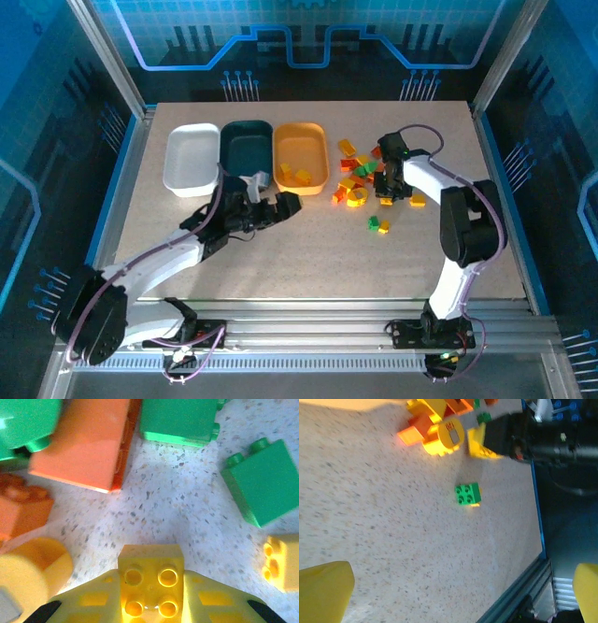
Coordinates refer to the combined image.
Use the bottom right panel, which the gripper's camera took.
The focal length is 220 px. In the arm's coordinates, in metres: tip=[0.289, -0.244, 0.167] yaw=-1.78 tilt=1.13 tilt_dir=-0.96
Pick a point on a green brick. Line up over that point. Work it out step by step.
Green brick: pixel (468, 493)
Going straight down, the gripper lands at: (306, 559)
Error right in the picture ≈ 0.197 m
Error up in the picture ≈ 0.092 m
Picture right, in the arm's axes = (cos(yaw), sin(yaw)) = (cos(-1.78), sin(-1.78)) = (-0.208, -0.978)
Picture up, in the arm's axes = (-sin(yaw), cos(yaw)) = (0.978, -0.208)
Move = error right · picture right + error up · picture up = 0.197 · (-0.208, -0.978) + 0.092 · (0.978, -0.208) = (0.049, -0.212) m
Target = tip + move = (0.289, -0.244) + (0.049, -0.212) = (0.338, -0.456) m
Length of the move = √(0.049² + (-0.212)²) = 0.218 m
Lined up to begin with (within 0.02 m)? 0.218 ≥ 0.02, so no
